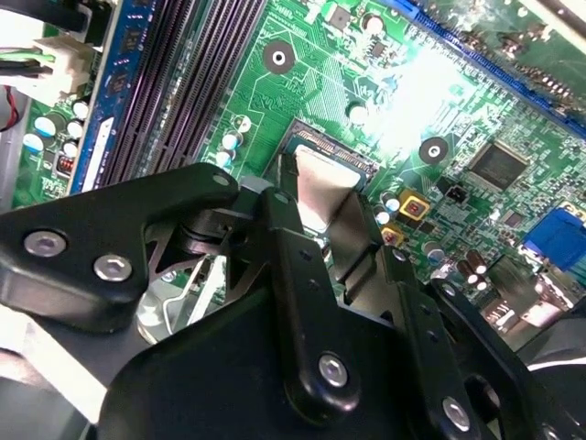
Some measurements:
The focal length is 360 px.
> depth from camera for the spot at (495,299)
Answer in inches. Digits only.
7.5
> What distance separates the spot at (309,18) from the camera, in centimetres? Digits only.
13.0
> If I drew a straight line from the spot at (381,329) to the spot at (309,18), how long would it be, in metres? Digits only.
0.109
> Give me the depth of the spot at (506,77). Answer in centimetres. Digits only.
13.0
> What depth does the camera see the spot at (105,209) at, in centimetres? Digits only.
7.9
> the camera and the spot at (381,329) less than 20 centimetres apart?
yep
